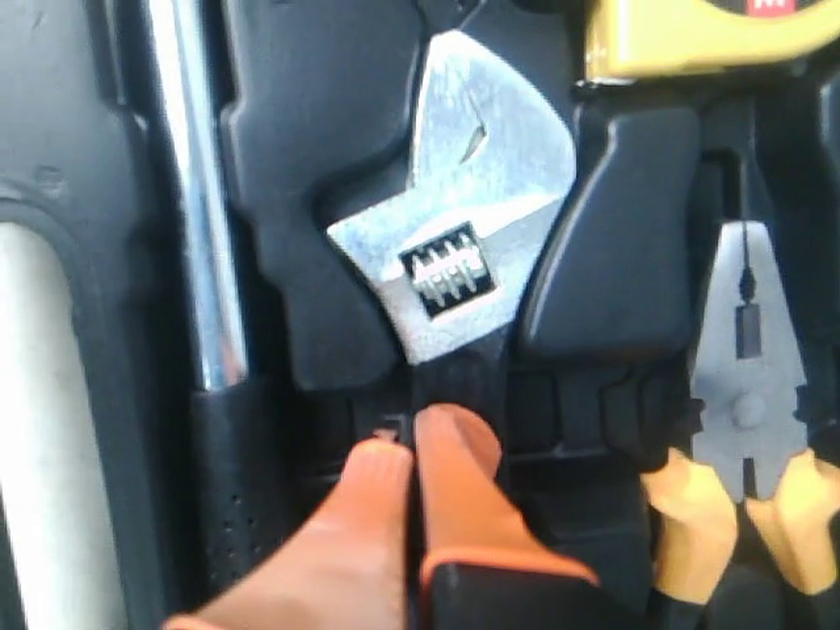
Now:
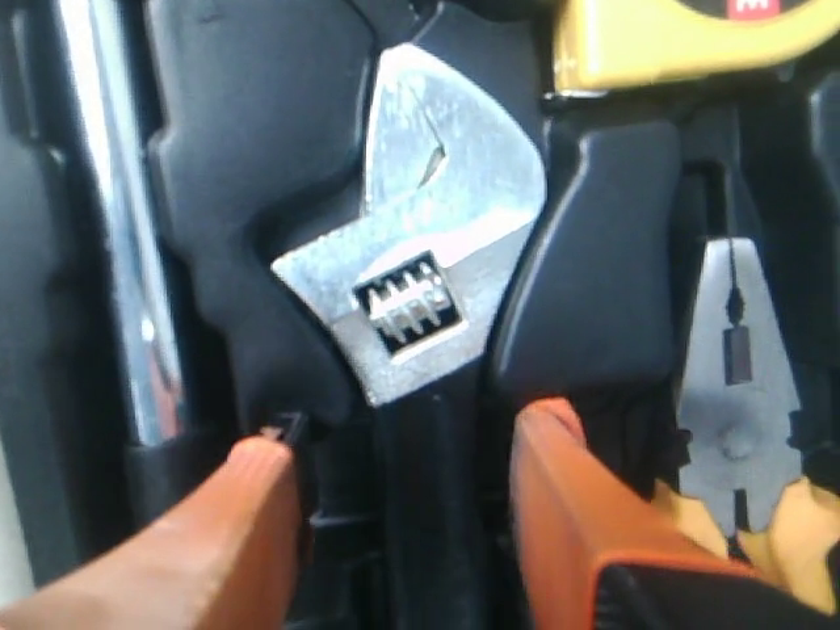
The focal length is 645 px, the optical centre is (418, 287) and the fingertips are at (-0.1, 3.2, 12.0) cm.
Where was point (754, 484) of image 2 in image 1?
[761, 454]
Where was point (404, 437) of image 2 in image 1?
[440, 394]
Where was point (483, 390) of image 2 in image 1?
[513, 353]
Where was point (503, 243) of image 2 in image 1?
[535, 217]
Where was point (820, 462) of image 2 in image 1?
[826, 438]
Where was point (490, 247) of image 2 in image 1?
[523, 220]
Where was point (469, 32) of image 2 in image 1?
[510, 21]
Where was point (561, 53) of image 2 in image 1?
[593, 44]
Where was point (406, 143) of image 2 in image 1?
[451, 122]
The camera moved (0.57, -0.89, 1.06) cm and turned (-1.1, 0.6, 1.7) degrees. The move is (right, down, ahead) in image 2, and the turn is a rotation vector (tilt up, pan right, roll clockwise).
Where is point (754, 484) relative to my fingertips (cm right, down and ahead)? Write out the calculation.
Same point in image 1: (761, 454)
Lens distortion: small
Without the rotation = (761, 454) rotated by (1.1, -0.6, -1.7) degrees = (755, 430)
Parallax in y = 430 - 484 = -54 px
Pixels from centre = 430 - 287 = 143 px
Depth = (focal length * move down - pixels from centre * move ahead) / parallax = (645 * (-0.89) - 143 * 1.06) / (-54) = (-574.05 - 151.58) / (-54) = -725.63 / (-54) = 13.4 cm
Right of the camera = (x - centre x) * depth / focal length = (754 - 418) * 13.4 / 645 = 7.0 cm
Down from the camera = (y - centre y) * depth / focal length = (484 - 287) * 13.4 / 645 = 4.1 cm
Offset = (right, down, depth) - fingertips = (7.0, 4.1, 13.4) - (-0.1, 3.2, 12.0) = (7.1, 0.9, 1.4) cm
Is that point where the fingertips would close? no
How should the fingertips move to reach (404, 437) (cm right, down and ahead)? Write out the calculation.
Same point in image 1: (440, 394)
Lens distortion: small
Without the rotation = (440, 394) rotated by (1.1, -0.6, -1.7) degrees = (436, 381)
Parallax in y = 381 - 437 = -56 px
Pixels from centre = 381 - 287 = 94 px
Depth = (focal length * move down - pixels from centre * move ahead) / parallax = (645 * (-0.89) - 94 * 1.06) / (-56) = (-574.05 - 99.64) / (-56) = -673.69 / (-56) = 12.0 cm
Right of the camera = (x - centre x) * depth / focal length = (404 - 418) * 12.0 / 645 = -0.3 cm
Down from the camera = (y - centre y) * depth / focal length = (437 - 287) * 12.0 / 645 = 2.8 cm
Offset = (right, down, depth) - fingertips = (-0.3, 2.8, 12.0) - (-0.1, 3.2, 12.0) = (-0.2, -0.4, 0.0) cm
Is that point where the fingertips would close? yes
